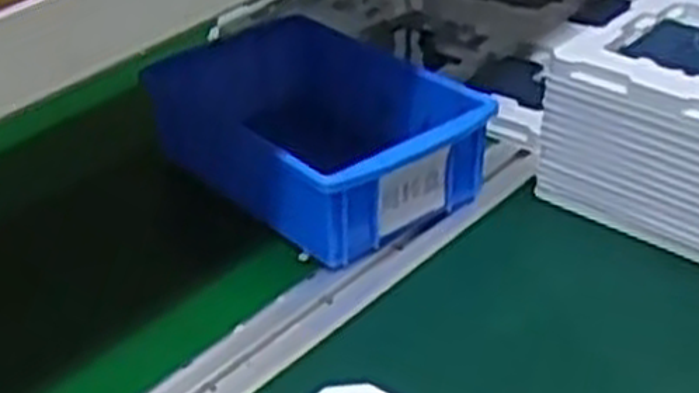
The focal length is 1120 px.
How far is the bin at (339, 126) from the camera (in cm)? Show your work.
Edges: (152, 63), (470, 201)
True span ≈ 21.6 cm
Span in pixels = √((470 - 152)² + (201 - 63)²) = 347 px
Distance = focal length × true span / span in pixels = 1120 × 21.6 / 347 = 69.7 cm
